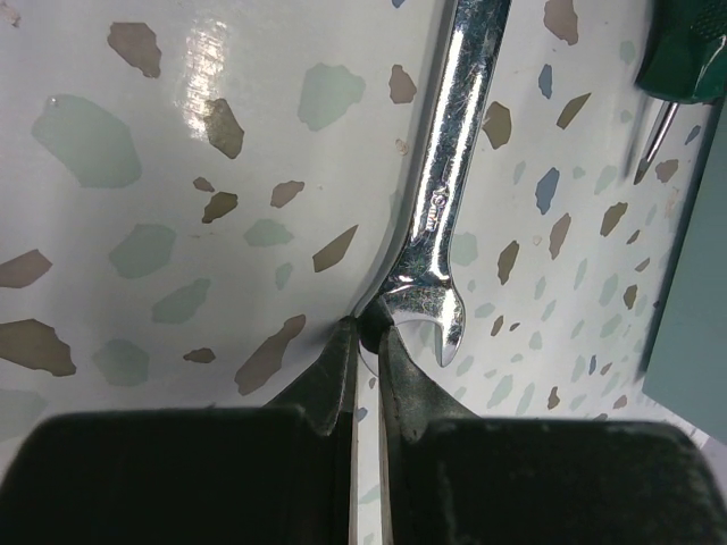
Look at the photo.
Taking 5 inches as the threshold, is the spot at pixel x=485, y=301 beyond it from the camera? Yes
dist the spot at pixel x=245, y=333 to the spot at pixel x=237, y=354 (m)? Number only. 0.008
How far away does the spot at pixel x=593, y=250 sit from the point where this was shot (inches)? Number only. 8.5
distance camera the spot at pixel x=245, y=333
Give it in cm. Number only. 13.2
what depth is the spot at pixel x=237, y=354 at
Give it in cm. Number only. 13.4
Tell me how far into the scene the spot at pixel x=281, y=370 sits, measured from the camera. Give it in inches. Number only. 5.7
